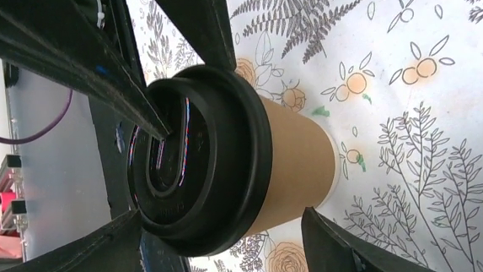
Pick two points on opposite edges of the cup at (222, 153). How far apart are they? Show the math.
Physical size ~ 8.2 cm
Edges: (186, 69), (257, 231)
Size in pixels = sqrt((257 - 186)**2 + (231 - 69)**2) = 177 px
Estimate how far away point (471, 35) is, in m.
0.15
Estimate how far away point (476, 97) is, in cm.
15.4
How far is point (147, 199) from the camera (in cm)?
15.8
